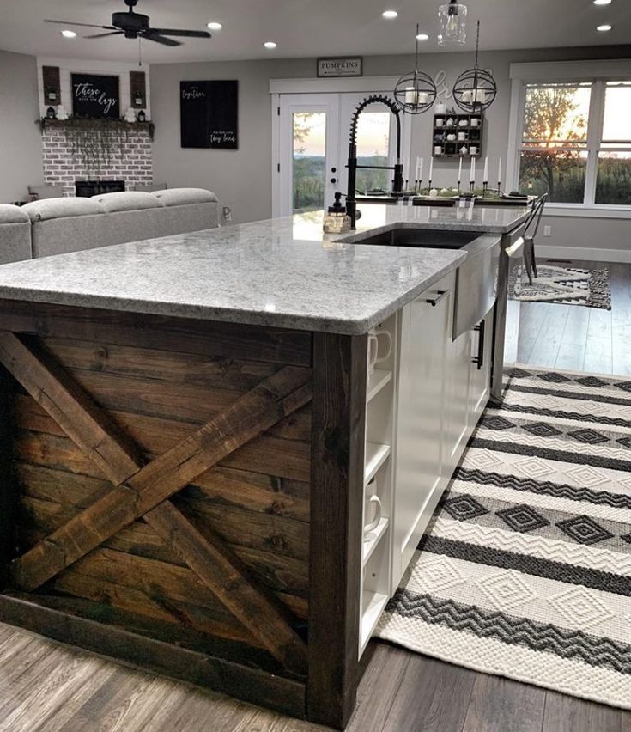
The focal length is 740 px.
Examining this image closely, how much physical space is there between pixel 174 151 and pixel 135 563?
10.0 m

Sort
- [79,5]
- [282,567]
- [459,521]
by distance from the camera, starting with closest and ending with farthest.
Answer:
[282,567] < [459,521] < [79,5]

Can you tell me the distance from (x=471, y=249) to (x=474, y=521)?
0.98 meters

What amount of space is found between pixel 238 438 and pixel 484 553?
1082mm

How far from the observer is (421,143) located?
9844 millimetres

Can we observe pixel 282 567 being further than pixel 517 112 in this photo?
No

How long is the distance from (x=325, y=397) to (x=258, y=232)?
64.0 inches

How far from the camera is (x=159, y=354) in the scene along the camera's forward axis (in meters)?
1.62

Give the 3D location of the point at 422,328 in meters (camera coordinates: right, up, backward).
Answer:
(0.29, 0.10, -2.02)

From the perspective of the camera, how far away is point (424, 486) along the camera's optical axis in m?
2.22

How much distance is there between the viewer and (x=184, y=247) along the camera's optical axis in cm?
242

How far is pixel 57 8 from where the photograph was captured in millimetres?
7145

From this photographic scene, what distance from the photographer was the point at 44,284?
5.51 feet

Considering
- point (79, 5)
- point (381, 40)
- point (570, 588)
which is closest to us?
point (570, 588)

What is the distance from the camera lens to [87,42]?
9008mm

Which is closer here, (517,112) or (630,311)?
(630,311)

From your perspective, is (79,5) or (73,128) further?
(73,128)

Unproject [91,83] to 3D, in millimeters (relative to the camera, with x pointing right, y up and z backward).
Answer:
(-3120, 3926, -10320)

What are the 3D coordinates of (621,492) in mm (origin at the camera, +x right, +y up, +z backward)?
(1114, -460, -2693)

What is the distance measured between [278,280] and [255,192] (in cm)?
920

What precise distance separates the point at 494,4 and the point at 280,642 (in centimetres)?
657

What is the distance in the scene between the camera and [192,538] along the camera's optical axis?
1.63 meters

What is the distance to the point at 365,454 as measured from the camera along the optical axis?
162 cm
